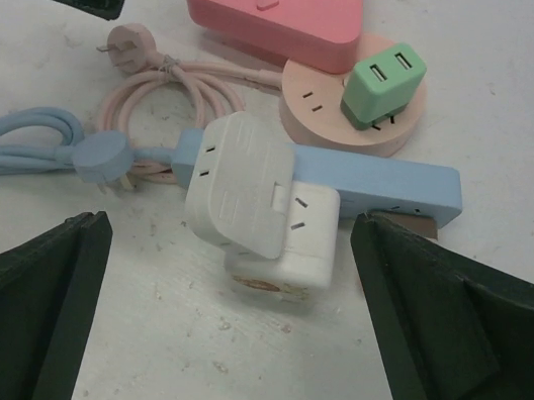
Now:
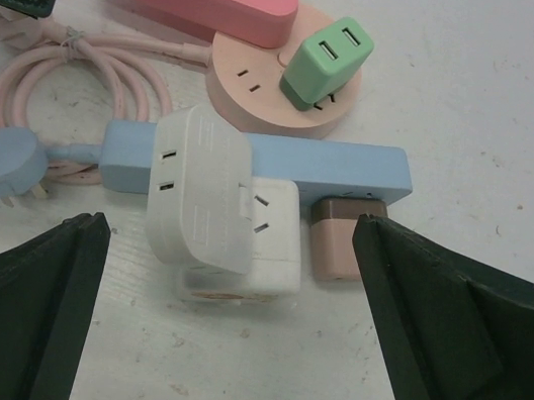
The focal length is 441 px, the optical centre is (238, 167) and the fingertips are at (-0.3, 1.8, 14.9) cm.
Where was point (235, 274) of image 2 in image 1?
[263, 259]
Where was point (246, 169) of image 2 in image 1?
[285, 171]
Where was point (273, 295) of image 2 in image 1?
[303, 288]
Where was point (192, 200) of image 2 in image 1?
[223, 186]
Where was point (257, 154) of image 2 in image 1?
[302, 161]
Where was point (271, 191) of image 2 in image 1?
[311, 195]
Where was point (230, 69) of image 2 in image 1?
[296, 91]
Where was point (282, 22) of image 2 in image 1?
[343, 49]
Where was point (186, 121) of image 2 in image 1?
[226, 122]
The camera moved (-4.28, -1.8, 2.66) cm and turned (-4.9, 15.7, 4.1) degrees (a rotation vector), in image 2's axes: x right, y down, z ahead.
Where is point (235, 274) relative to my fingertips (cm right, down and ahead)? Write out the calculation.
Match in image 1: (263, 259)
Lens distortion: small
With the camera's turn undone = (263, 259) rotated by (4.9, -15.7, -4.1) degrees = (146, 224)
Parallax in x = 146 − 235 = -89 px
Pixels from centre = 146 − 238 = -92 px
Depth = (focal length × move right − pixels from centre × move ahead) ÷ parallax = (441 × (-4.28) − (-92) × 2.66) ÷ (-89) = (-1887.48 − (-244.72)) ÷ (-89) = -1642.76 ÷ (-89) = 18.5 cm
Right of the camera = (x − centre x) × depth ÷ focal length = (235 − 238) × 18.5 ÷ 441 = -0.1 cm
Down from the camera = (y − centre y) × depth ÷ focal length = (274 − 167) × 18.5 ÷ 441 = 4.5 cm
Offset = (right, down, depth) − fingertips = (-0.1, 4.5, 18.5) − (-0.3, 1.8, 14.9) = (0.2, 2.7, 3.6) cm
Is that point where the fingertips would close? no
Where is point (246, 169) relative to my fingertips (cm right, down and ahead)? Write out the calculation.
Match in image 1: (285, 171)
Lens distortion: small
With the camera's turn undone = (285, 171) rotated by (4.9, -15.7, -4.1) degrees = (162, 134)
Parallax in x = 162 − 246 = -84 px
Pixels from centre = 162 − 238 = -76 px
Depth = (focal length × move right − pixels from centre × move ahead) ÷ parallax = (441 × (-4.28) − (-76) × 2.66) ÷ (-84) = (-1887.48 − (-202.16)) ÷ (-84) = -1685.32 ÷ (-84) = 20.1 cm
Right of the camera = (x − centre x) × depth ÷ focal length = (246 − 238) × 20.1 ÷ 441 = 0.4 cm
Down from the camera = (y − centre y) × depth ÷ focal length = (169 − 167) × 20.1 ÷ 441 = 0.1 cm
Offset = (right, down, depth) − fingertips = (0.4, 0.1, 20.1) − (-0.3, 1.8, 14.9) = (0.7, -1.7, 5.2) cm
Is that point where the fingertips would close? no
